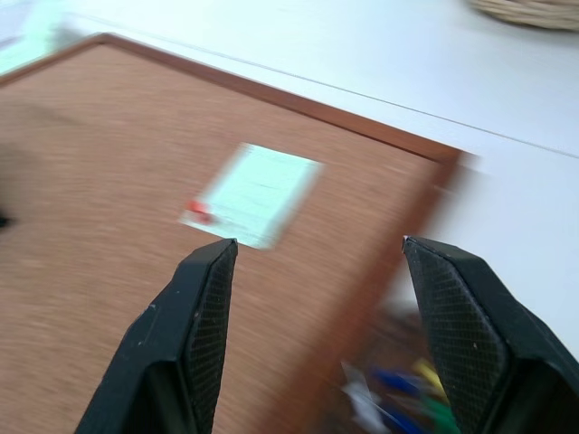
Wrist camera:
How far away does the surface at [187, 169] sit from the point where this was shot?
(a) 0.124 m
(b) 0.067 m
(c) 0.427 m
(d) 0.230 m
d
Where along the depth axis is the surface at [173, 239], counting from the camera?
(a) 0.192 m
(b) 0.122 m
a
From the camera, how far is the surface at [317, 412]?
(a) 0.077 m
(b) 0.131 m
b
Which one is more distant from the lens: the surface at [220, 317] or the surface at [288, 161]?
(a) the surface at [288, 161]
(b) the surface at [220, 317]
a
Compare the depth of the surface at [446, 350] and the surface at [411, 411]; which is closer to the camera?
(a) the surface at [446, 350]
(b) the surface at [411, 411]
a
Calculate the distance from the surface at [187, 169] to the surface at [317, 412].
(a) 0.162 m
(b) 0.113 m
a
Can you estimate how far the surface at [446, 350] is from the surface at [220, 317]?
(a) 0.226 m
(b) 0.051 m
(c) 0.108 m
b
